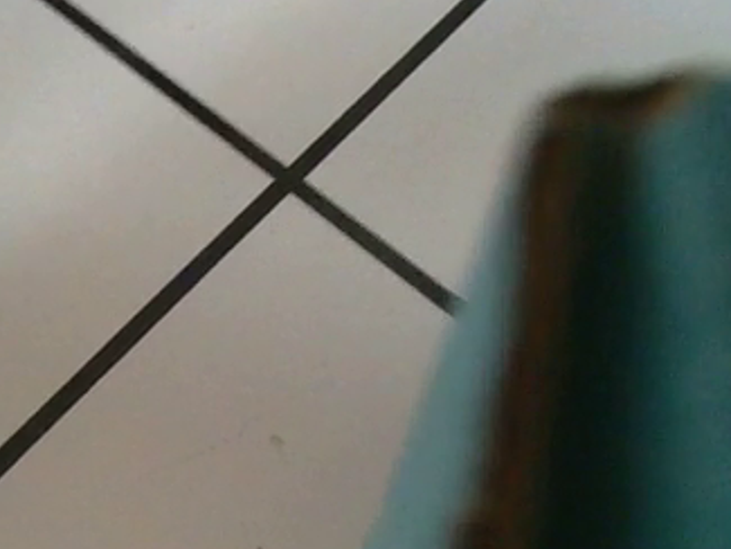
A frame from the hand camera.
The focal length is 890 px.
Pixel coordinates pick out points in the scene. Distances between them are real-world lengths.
Q: How far is pixel (576, 75) located from pixel (675, 185)?
A: About 3.1 cm apart.
Q: What is the distance between the camera and pixel (259, 379)?
A: Close to 15.4 cm.
Q: Depth to pixel (576, 75), please.
A: Close to 18.6 cm.
Q: How far from the camera would you say pixel (37, 25) is?
A: Close to 18.3 cm.
Q: Give the depth of pixel (32, 534) relative to the camera.
A: 14.0 cm.
